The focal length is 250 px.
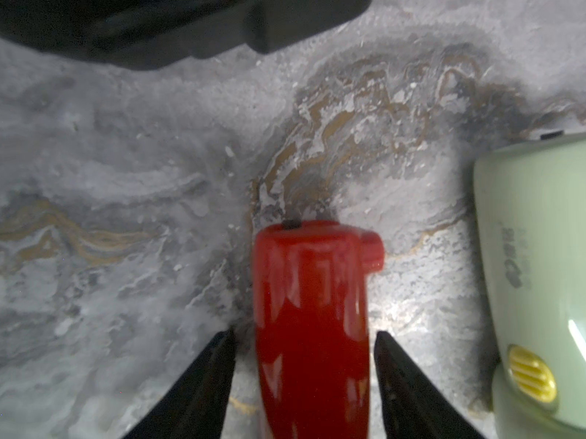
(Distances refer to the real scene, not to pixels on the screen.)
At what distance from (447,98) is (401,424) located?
110mm

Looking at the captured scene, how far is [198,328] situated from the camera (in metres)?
0.101

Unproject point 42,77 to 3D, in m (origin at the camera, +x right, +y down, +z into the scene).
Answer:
(-0.083, -0.044, 0.083)

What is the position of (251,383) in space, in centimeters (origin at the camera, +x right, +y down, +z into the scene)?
(-1.7, 6.4, 10.7)

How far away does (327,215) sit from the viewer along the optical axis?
97 mm

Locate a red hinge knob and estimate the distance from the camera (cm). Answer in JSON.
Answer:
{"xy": [370, 255], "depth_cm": 7.2}

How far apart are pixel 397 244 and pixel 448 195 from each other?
0.029 metres

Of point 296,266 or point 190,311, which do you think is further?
point 190,311

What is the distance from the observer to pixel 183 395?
70 mm

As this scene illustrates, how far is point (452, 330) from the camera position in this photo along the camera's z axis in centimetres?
11.0

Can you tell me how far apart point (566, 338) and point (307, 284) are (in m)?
0.088

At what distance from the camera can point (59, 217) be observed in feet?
0.299

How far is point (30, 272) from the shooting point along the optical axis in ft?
0.308

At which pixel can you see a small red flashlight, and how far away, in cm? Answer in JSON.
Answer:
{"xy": [311, 304], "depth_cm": 6.8}

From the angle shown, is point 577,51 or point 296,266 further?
point 577,51

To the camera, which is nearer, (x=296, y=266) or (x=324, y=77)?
(x=296, y=266)

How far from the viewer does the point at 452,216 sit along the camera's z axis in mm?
101

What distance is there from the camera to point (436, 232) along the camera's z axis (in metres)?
0.101
